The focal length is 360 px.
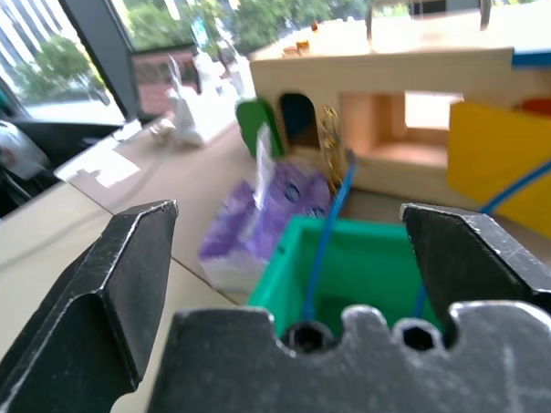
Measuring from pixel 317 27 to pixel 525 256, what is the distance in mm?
449

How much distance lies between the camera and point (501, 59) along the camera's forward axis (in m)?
0.239

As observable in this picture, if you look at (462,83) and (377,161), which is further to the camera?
(377,161)

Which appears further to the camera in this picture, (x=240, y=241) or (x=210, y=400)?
(x=240, y=241)

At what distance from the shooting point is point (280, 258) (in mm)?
242

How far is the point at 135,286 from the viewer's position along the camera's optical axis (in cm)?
7.0

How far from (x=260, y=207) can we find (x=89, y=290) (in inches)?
10.52

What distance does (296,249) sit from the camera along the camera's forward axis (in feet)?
0.839

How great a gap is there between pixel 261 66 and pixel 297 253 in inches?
8.66

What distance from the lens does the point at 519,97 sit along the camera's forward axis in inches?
9.45

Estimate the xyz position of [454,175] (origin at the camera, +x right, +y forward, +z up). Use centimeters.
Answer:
(14.6, 29.4, 2.5)

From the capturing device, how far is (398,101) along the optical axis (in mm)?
395

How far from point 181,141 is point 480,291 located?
0.652 meters

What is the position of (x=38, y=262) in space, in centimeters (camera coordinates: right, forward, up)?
(-33.1, 48.6, -7.8)

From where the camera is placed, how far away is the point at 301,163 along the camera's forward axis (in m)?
0.396

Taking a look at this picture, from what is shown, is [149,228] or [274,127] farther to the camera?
[274,127]

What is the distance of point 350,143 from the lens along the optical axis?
1.164 feet
